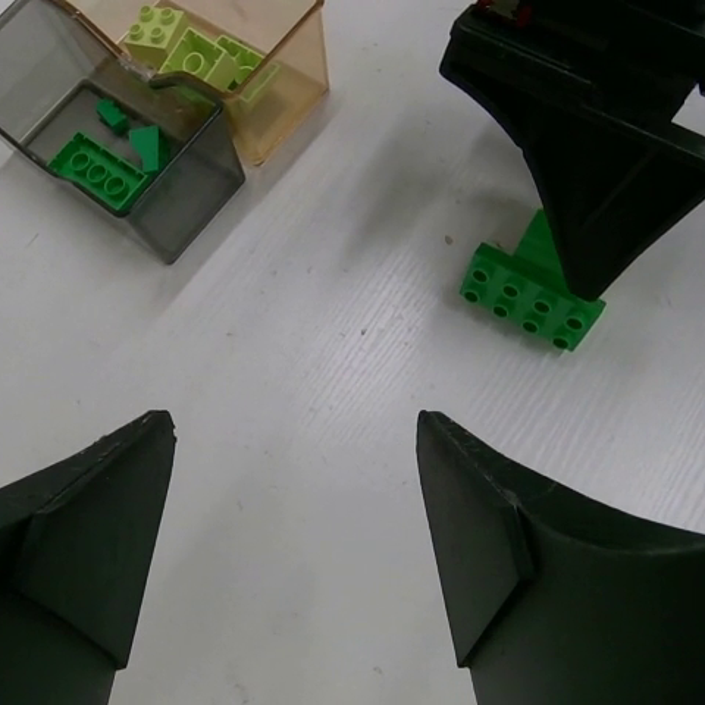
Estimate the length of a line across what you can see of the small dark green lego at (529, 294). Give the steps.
Physical span: about 5.9 cm
Endpoints: (500, 250), (567, 350)
Span in the image = sqrt((567 - 500)^2 + (350 - 250)^2) = 120 px
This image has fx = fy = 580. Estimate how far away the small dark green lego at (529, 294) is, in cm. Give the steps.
Depth = focal length * physical span / span in the image = 580 * 5.9 / 120 = 28.5 cm
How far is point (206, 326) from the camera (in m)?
0.322
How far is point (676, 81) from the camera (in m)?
0.190
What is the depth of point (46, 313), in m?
0.340
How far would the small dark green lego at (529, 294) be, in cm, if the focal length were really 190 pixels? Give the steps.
Depth = focal length * physical span / span in the image = 190 * 5.9 / 120 = 9.3 cm
